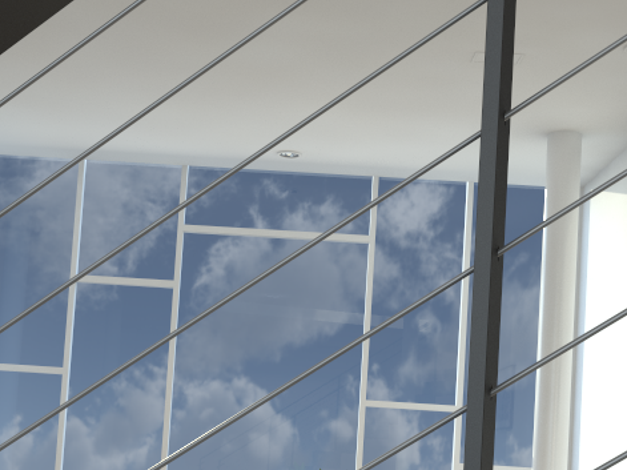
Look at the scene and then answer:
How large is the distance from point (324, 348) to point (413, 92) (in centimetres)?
175

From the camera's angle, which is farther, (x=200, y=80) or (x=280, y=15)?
(x=200, y=80)

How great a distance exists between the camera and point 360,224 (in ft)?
20.6

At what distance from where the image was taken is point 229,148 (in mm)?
5884

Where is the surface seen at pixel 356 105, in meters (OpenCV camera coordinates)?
(0.18, -0.54, 5.09)

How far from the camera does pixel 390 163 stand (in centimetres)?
600

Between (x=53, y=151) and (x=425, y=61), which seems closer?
(x=425, y=61)

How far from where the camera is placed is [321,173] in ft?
20.7

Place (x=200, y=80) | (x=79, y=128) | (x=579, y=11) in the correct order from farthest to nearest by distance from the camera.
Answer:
(x=79, y=128) → (x=200, y=80) → (x=579, y=11)

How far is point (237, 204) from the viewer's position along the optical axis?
6.27 metres

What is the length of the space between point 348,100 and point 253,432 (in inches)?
76.2

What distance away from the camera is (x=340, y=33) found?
4.27 metres

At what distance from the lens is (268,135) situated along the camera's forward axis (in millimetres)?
5610

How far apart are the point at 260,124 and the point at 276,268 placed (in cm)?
488

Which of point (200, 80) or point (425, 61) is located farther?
point (200, 80)

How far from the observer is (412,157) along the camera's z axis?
19.3 feet

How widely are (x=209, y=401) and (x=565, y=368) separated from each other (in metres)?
1.92

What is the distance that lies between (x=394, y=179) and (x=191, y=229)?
1.11m

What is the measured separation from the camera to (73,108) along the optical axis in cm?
535

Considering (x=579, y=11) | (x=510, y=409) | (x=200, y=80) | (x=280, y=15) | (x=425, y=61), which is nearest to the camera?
(x=280, y=15)

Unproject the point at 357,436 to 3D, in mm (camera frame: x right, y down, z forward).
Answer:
(229, 1039, 6059)

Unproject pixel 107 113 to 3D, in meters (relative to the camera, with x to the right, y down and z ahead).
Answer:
(-0.94, -0.55, 5.40)

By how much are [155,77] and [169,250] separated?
154 centimetres
